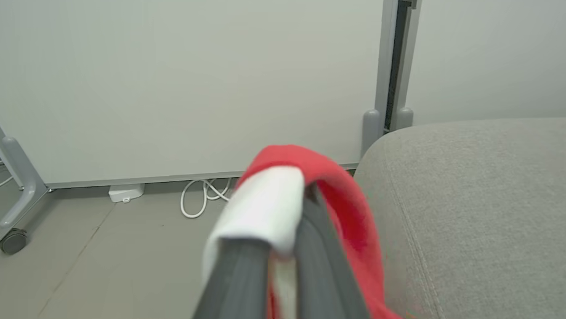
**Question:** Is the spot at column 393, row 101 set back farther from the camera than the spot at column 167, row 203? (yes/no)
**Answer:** no

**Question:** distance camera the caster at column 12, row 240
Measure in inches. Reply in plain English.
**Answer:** Somewhere near 30.1 inches.

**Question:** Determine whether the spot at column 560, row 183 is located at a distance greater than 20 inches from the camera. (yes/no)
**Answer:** no

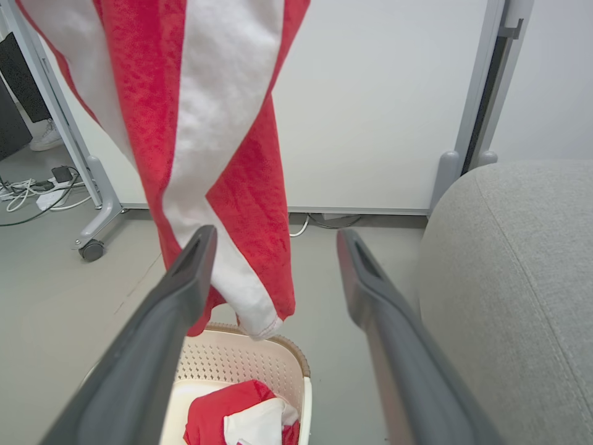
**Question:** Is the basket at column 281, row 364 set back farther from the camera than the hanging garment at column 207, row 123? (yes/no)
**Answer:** yes

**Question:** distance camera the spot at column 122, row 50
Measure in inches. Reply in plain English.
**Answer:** Somewhere near 3.9 inches.

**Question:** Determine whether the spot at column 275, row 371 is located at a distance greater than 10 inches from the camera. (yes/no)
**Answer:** yes

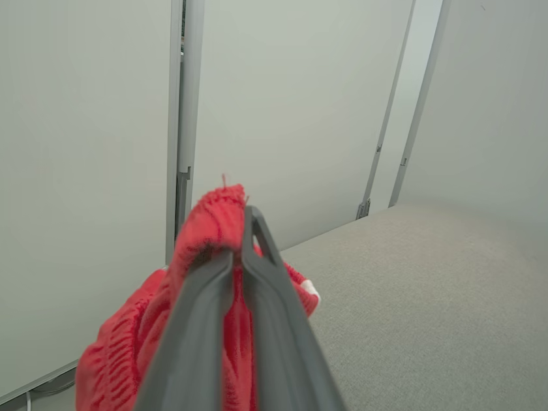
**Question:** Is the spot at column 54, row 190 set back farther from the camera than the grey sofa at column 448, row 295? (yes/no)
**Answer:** no

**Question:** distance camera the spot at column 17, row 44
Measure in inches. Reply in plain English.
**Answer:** Somewhere near 17.1 inches.

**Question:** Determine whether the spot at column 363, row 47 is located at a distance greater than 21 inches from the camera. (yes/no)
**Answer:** yes

